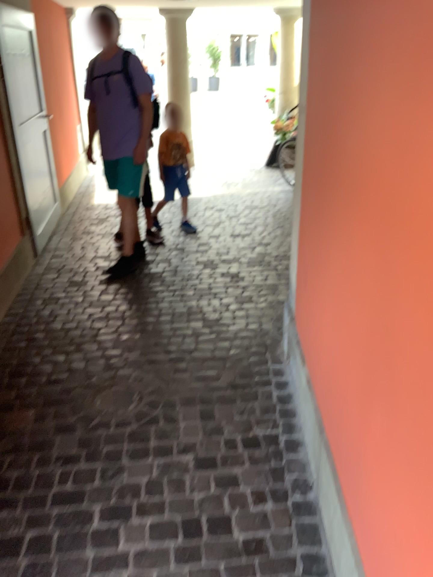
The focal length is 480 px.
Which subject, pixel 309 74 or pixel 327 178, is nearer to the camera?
pixel 327 178

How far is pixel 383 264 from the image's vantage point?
1.04 metres

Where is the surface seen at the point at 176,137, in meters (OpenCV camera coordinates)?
(-0.37, -1.33, 4.46)

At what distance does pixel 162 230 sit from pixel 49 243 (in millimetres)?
1049

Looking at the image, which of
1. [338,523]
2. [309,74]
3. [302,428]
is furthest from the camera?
[302,428]

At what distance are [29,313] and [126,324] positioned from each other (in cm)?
66

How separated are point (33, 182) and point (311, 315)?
126 inches

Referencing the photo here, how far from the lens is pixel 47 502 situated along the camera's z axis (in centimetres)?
175

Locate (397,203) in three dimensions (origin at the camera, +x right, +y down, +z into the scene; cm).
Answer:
(35, -16, 95)

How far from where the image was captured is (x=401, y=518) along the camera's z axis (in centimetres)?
93

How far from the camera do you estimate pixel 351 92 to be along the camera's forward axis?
1.25 metres

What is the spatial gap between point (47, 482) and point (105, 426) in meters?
0.35

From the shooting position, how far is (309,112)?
5.89 feet

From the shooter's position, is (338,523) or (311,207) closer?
(338,523)

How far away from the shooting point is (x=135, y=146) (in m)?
3.38

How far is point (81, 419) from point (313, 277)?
120cm

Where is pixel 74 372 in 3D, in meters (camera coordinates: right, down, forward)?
(-0.73, 0.46, 2.49)

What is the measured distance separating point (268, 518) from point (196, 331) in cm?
135

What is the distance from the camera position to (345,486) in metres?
1.38

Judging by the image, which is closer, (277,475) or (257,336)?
(277,475)

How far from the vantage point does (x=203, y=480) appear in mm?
1844

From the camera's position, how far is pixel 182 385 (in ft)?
7.84

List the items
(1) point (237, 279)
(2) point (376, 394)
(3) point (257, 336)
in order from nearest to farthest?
(2) point (376, 394) → (3) point (257, 336) → (1) point (237, 279)
